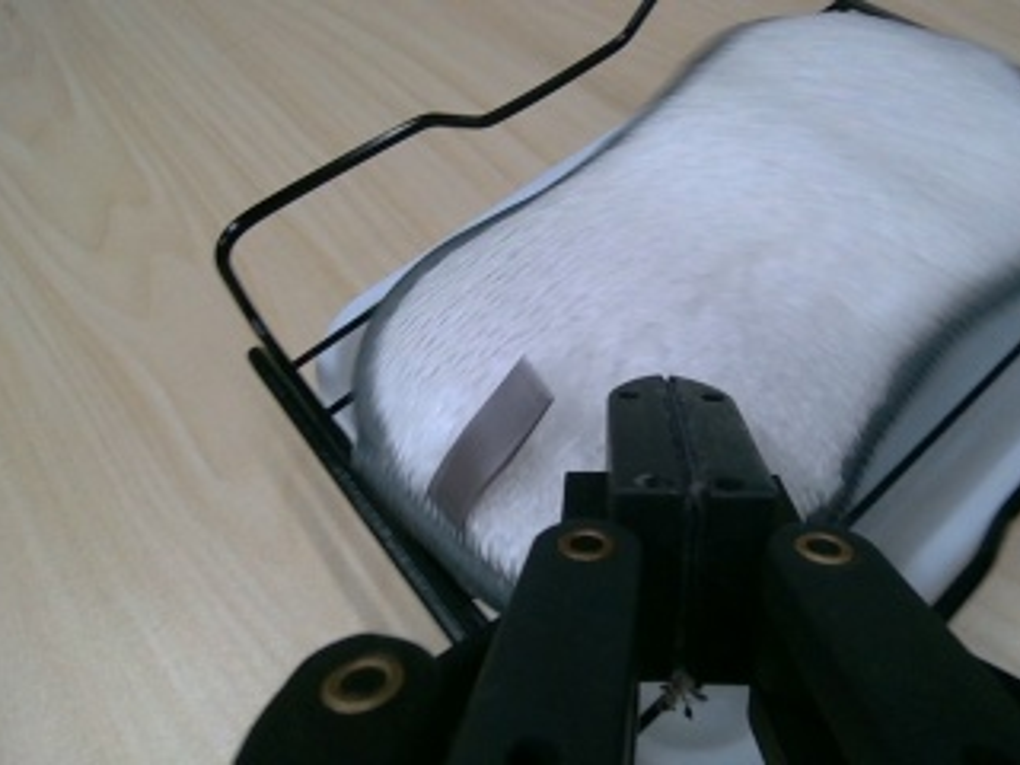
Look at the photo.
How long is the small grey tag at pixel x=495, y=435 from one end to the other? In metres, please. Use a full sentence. The overall length of the small grey tag at pixel x=495, y=435 works out to 0.023 m.
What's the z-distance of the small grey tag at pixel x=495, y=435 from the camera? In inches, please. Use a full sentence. The small grey tag at pixel x=495, y=435 has a depth from the camera of 3.8 in.
